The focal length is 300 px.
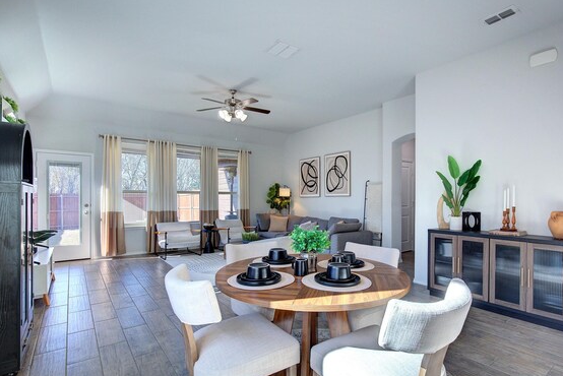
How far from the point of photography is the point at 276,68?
3.94 meters

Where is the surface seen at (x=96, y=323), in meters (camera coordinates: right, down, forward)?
(-1.75, 1.29, 2.84)

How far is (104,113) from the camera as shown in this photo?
5.72 m

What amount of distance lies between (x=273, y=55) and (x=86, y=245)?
508cm

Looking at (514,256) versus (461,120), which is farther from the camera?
(461,120)

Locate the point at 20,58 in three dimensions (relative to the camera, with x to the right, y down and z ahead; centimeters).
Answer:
(-284, -141, 339)

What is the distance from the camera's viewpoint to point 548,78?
290cm

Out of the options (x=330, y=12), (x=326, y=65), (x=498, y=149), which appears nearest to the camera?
(x=330, y=12)

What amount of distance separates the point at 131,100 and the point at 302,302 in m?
5.21

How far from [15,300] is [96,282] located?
8.39ft

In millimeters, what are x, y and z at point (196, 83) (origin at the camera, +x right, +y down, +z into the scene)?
(-1251, -1540, 4501)

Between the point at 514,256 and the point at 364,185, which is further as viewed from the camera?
the point at 364,185

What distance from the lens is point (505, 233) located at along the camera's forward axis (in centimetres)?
287

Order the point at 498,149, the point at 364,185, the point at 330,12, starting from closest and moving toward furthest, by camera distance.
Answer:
the point at 330,12, the point at 498,149, the point at 364,185

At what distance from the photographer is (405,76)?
4108 mm

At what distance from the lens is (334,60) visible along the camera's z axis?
3.68m

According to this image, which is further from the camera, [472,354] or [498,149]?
[498,149]

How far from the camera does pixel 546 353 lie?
2165 mm

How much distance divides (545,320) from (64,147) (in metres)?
7.41

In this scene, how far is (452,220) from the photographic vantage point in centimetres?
336

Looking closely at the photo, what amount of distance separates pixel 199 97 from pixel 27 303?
3.74 m

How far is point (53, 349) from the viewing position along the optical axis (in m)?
2.37

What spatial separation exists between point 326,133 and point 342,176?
1151 mm
